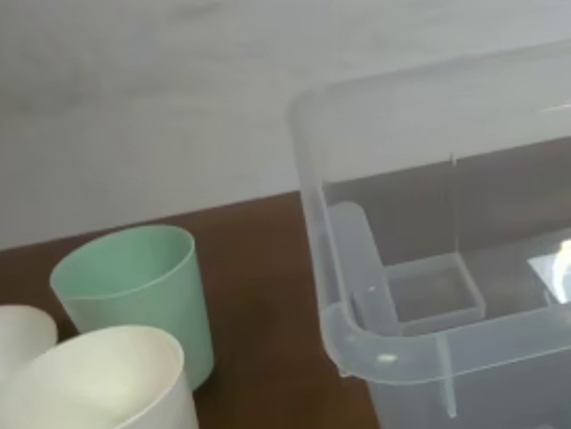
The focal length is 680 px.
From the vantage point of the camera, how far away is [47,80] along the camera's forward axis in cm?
60.9

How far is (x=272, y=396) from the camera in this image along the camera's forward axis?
393mm

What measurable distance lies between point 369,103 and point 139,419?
0.230 m

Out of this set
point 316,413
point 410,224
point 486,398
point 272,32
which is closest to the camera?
point 486,398

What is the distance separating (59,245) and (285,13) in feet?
0.959

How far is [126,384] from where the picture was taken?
33.1 cm

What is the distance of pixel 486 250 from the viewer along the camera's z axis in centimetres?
45.7

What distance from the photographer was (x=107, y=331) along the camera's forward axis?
0.329 m

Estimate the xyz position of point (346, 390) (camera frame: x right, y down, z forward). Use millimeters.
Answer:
(35, 100, 381)

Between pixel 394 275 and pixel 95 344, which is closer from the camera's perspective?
pixel 95 344

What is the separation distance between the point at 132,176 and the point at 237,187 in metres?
0.092

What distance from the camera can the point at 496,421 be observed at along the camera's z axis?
0.202 metres

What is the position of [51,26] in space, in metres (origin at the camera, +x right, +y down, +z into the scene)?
(-0.184, -0.150, 0.591)

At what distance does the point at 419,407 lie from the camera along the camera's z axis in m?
0.194

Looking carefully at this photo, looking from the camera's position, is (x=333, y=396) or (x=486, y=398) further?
(x=333, y=396)

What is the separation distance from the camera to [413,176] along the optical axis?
43.4 cm

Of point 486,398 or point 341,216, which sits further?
point 341,216

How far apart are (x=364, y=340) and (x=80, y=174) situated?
0.500 meters

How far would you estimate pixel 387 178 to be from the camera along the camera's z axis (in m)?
0.434

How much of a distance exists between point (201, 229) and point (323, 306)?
1.381ft

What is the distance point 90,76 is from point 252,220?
17.8 centimetres

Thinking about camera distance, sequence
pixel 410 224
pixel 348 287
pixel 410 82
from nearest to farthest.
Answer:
pixel 348 287, pixel 410 82, pixel 410 224

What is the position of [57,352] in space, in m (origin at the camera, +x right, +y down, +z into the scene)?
(-0.100, 0.063, 0.324)
